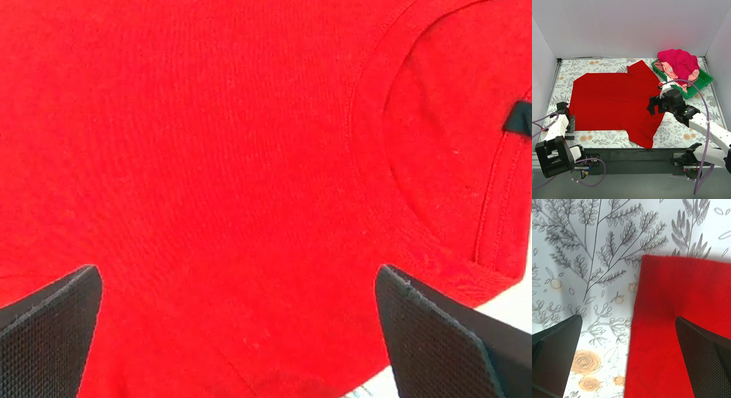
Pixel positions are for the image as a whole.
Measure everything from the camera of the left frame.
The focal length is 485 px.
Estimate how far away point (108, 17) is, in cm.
29.8
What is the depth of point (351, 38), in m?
0.261
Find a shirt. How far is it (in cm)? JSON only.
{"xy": [216, 101], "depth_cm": 28.0}
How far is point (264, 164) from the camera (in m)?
0.272
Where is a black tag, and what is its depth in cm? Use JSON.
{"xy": [520, 118], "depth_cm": 23.5}
